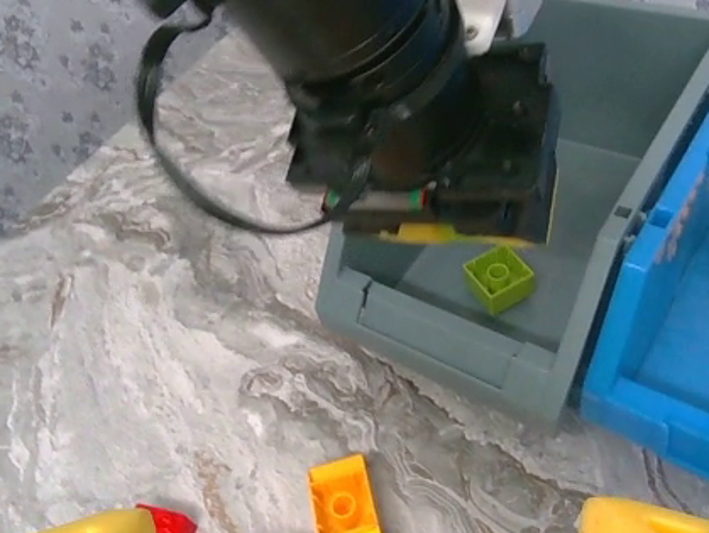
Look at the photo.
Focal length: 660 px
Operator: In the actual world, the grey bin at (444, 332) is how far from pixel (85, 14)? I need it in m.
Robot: 0.507
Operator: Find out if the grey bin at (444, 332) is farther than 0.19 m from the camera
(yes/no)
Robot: Yes.
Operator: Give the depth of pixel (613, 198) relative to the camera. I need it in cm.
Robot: 45.6
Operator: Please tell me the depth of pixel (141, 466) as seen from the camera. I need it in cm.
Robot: 40.0
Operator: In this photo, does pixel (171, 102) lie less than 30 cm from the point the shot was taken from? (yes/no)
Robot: No.
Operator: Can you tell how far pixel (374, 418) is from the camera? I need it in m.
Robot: 0.387
